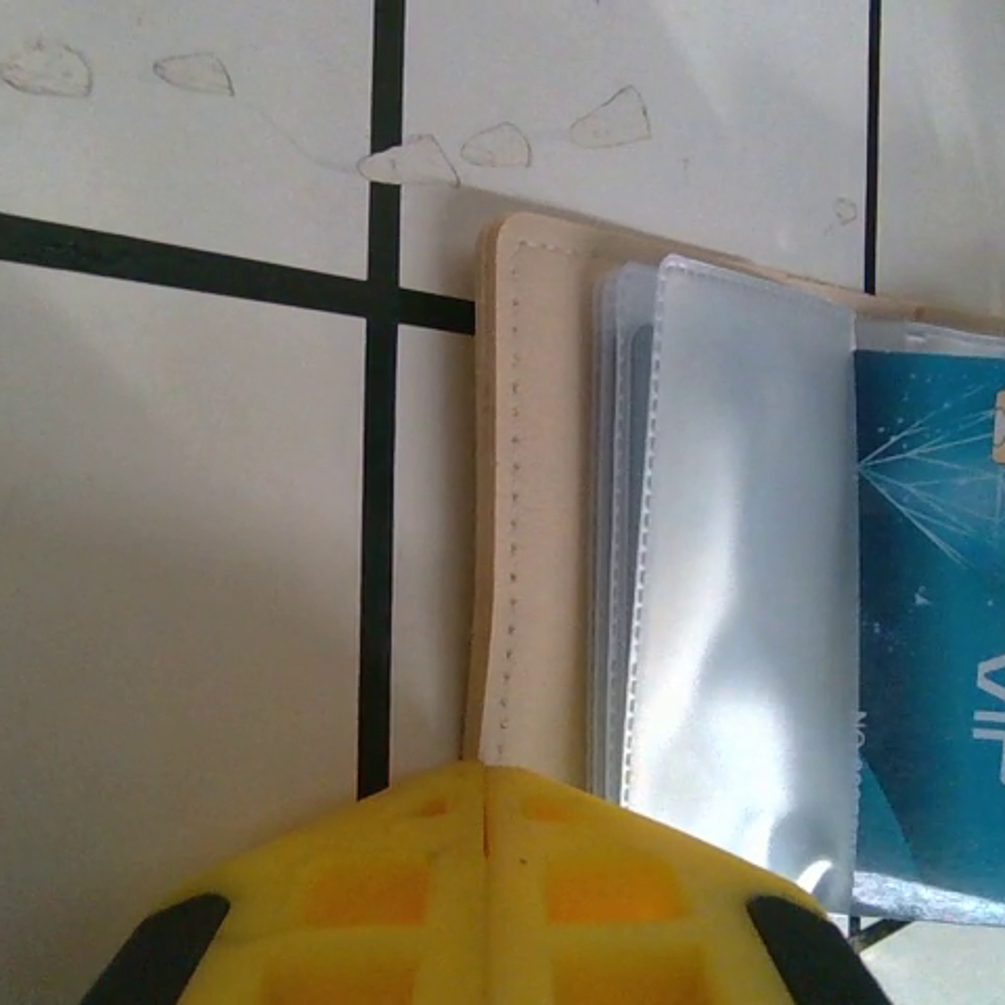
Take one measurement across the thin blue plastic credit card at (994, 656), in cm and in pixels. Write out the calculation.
Physical size ~ 8.5 cm
Opposite edges: (994, 923), (996, 358)
Apparent size = sqrt((996 - 994)**2 + (923 - 358)**2) = 565 px
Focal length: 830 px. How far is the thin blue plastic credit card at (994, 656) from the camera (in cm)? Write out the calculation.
Depth = focal length * physical size / apparent size = 830 * 8.5 / 565 = 12.5 cm
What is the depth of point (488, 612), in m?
0.095
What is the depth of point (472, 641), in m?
0.097
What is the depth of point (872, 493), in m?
0.124
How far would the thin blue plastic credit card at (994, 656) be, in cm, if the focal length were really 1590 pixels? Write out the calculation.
Depth = focal length * physical size / apparent size = 1590 * 8.5 / 565 = 23.9 cm
